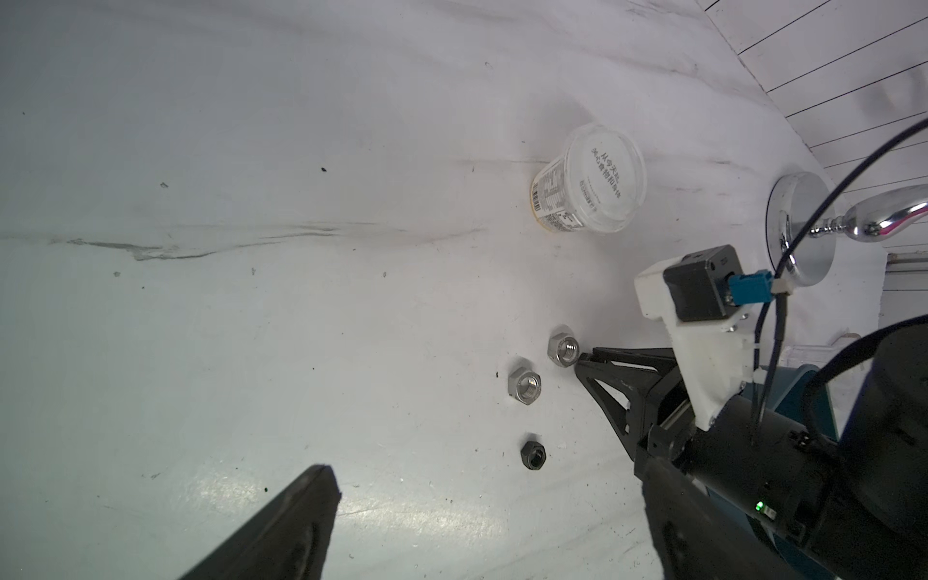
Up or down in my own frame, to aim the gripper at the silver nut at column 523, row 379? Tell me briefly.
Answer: Move the gripper down.
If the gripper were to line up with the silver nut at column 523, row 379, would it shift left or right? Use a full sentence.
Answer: Relative to the gripper, the silver nut at column 523, row 379 is on the right.
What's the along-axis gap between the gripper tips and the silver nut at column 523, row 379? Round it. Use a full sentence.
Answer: The approach depth from the fingertips to the silver nut at column 523, row 379 is about 0.14 m.
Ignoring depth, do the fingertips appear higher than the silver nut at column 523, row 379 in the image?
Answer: No.
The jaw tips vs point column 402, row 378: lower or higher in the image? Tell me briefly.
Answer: In the image, the jaw tips appear lower than point column 402, row 378.
